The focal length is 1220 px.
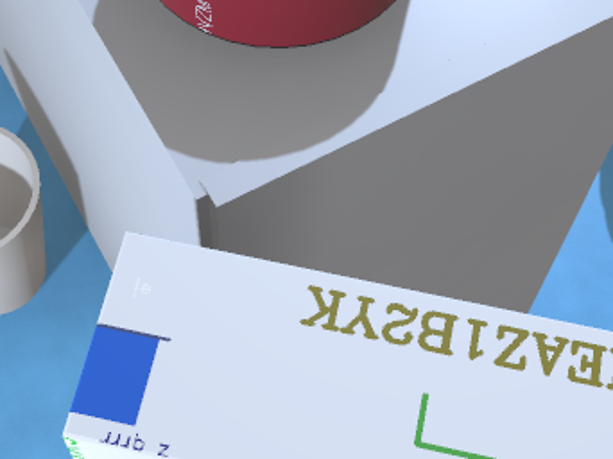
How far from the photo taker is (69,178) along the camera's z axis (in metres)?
0.604

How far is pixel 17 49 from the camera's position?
0.556 meters

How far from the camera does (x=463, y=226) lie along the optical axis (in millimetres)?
431

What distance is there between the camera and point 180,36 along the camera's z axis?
342 mm

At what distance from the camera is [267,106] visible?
1.091 feet

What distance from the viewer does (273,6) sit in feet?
1.047

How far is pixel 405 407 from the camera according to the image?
0.283 metres

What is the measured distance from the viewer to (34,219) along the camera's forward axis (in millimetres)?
544
